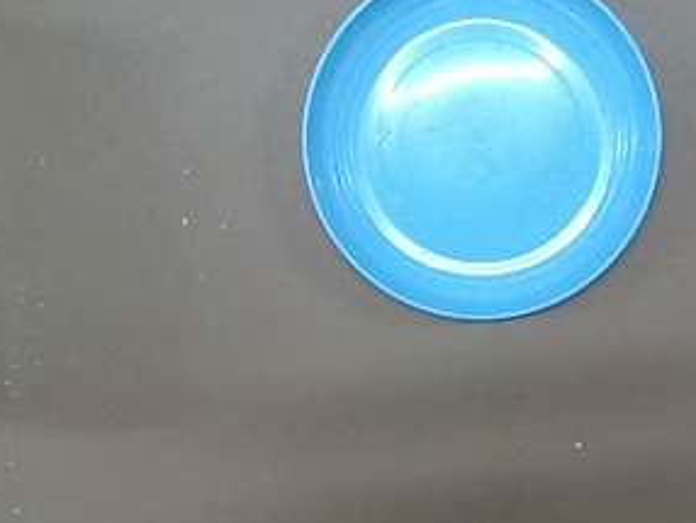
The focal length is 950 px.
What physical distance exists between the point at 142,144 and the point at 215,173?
46 mm

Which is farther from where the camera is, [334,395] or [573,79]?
[334,395]

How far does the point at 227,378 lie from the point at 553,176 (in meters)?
0.23

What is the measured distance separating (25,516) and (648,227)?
0.43 m

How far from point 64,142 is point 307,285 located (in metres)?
0.17

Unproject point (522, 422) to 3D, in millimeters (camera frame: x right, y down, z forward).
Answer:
(106, 98, 561)

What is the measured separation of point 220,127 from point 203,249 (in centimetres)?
7.2

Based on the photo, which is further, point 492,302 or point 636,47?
point 492,302

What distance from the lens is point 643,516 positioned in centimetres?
55.7

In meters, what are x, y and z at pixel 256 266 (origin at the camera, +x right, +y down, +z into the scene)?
(-0.053, 0.004, 0.573)

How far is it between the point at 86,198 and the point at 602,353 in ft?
1.05

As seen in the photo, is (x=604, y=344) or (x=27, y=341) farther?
(x=27, y=341)

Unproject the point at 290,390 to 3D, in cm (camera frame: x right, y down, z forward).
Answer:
(-3.4, 7.9, 57.8)

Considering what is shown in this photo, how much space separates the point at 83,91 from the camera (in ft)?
1.88

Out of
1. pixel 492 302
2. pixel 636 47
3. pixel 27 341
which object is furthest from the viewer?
pixel 27 341

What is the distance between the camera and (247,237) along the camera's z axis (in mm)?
571

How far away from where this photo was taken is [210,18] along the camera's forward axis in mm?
560

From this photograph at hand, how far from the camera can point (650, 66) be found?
53.2 centimetres

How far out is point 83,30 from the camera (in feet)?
1.87

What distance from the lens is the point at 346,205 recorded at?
546 mm

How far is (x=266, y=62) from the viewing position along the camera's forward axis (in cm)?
55.9

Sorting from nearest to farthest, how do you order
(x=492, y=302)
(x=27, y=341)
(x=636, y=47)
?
1. (x=636, y=47)
2. (x=492, y=302)
3. (x=27, y=341)

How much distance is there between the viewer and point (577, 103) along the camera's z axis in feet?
1.74
